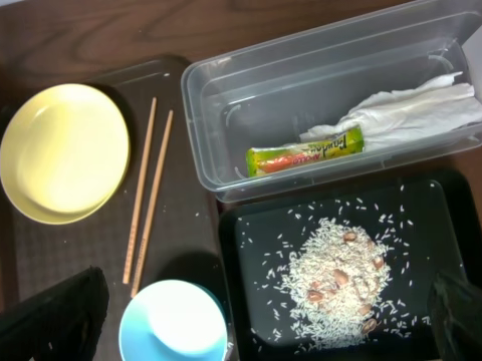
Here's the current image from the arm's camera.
TCP to the brown tray near 57,250 along tool axis (inches)	10.7
the black tray near 443,237 left or right of hand	right
sideways offset of the wooden chopstick near 169,123 from fingertips (inches)	4.9 left
the yellow plate near 63,153 distance along gripper axis (inches)	13.4
remaining TCP advance to the black tray near 443,237 (inches)	9.1
